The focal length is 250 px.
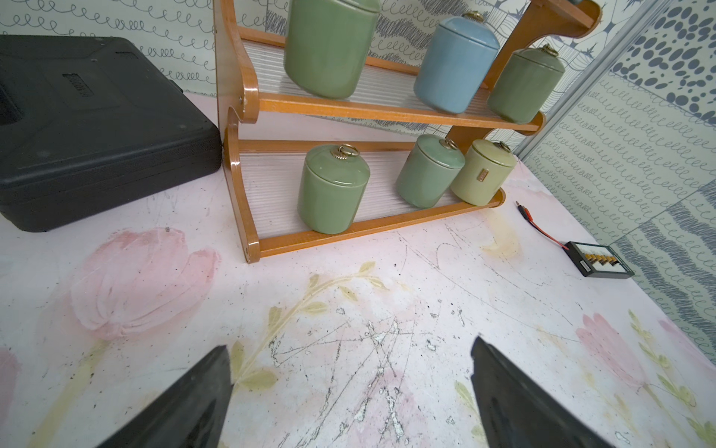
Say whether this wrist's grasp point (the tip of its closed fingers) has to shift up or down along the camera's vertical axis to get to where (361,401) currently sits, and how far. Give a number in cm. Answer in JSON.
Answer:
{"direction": "down", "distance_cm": 10.8}

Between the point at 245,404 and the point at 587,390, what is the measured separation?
0.41m

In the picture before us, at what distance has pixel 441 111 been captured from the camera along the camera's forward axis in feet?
1.02

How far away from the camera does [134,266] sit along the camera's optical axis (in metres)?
0.24

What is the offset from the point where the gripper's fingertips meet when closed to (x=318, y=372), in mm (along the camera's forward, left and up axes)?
(140, 32, -85)

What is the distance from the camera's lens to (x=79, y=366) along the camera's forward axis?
186 mm

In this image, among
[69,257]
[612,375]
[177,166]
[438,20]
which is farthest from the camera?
[438,20]

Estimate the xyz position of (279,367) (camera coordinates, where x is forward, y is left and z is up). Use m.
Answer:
(0.227, 0.066, -0.127)

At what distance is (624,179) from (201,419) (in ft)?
2.97

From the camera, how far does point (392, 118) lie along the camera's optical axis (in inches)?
10.36

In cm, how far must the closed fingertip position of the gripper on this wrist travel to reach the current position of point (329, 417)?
16.5

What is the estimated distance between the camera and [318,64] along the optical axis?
213mm

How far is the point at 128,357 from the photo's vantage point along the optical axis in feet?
0.65

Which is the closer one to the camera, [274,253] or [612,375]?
[274,253]

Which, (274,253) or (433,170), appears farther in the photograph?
(433,170)

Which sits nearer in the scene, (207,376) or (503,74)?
(207,376)

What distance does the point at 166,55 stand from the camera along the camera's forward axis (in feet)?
1.36

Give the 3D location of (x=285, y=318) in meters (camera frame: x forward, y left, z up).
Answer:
(0.255, 0.069, -0.096)

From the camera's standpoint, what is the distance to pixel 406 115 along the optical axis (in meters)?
0.27

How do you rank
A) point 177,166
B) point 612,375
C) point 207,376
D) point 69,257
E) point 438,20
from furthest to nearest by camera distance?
point 438,20 > point 612,375 > point 177,166 > point 69,257 > point 207,376

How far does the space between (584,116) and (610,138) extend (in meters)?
0.09

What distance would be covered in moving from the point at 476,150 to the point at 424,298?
254mm

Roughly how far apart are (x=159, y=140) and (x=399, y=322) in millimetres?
321

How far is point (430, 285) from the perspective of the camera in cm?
34.4

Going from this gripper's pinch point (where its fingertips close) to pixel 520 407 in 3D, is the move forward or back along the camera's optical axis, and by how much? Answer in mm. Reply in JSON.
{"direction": "back", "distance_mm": 23}

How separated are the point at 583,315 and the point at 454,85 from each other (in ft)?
1.35

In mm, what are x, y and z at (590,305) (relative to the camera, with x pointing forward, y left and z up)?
(432, -409, -142)
